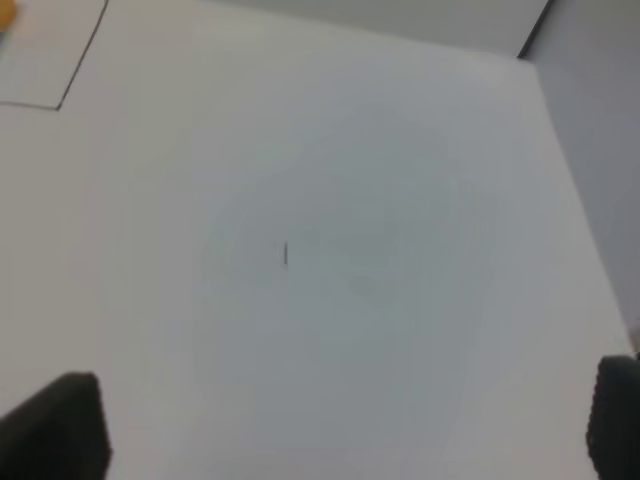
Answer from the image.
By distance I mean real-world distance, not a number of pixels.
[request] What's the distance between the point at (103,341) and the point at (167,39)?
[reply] 0.348 m.
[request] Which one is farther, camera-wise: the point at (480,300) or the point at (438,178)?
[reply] The point at (438,178).
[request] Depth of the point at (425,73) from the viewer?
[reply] 0.673 m.
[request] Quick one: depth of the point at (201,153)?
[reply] 0.522 m.
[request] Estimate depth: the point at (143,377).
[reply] 0.387 m.
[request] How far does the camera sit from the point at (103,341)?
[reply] 0.396 m.
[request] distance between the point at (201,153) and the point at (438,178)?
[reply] 0.219 m.
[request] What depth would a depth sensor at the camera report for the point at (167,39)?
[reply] 0.614 m.
